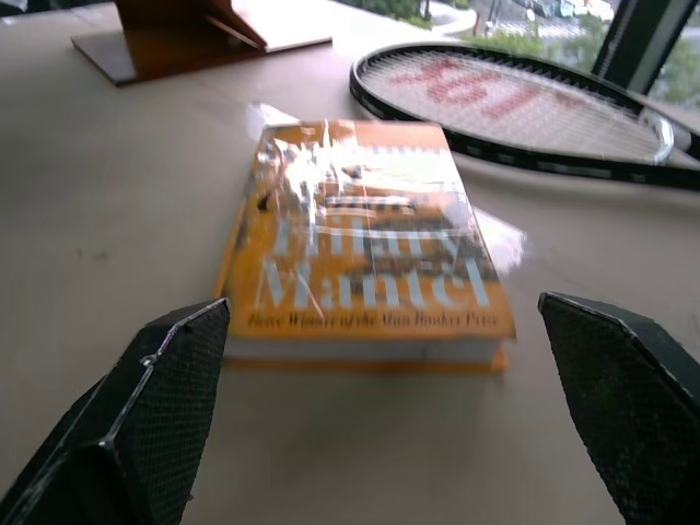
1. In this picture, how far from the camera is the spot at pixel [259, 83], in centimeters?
About 44.2 cm.
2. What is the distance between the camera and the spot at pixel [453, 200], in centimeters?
Around 24.8 cm.
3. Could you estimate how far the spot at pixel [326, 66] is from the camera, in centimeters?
Somewhere near 47.8 cm.
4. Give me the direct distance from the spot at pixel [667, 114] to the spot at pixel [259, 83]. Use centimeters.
Estimated: 38.5 cm.
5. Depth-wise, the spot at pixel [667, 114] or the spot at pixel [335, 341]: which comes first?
Going with the spot at pixel [335, 341].
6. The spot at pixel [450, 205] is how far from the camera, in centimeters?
Roughly 24.5 cm from the viewpoint.
